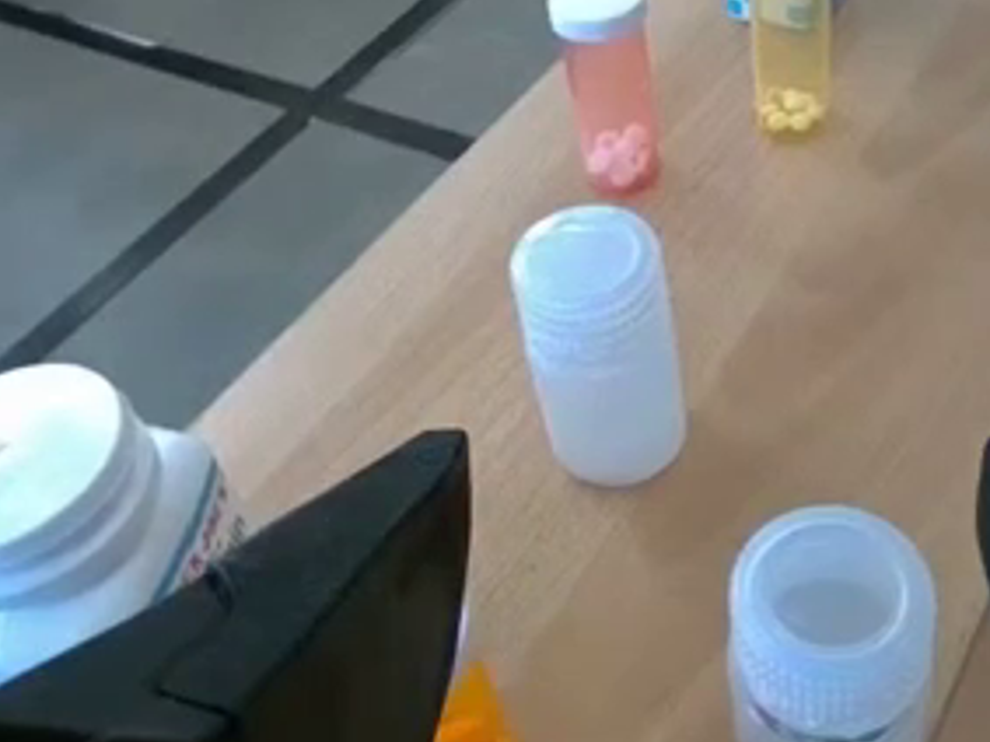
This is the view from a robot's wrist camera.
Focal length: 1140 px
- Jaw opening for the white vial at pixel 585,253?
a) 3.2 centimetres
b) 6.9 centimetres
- a) 3.2 centimetres
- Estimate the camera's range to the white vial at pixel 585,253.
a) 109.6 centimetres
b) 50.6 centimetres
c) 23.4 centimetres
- c) 23.4 centimetres
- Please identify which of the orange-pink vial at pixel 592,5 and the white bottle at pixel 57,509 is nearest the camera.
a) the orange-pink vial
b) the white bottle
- b) the white bottle
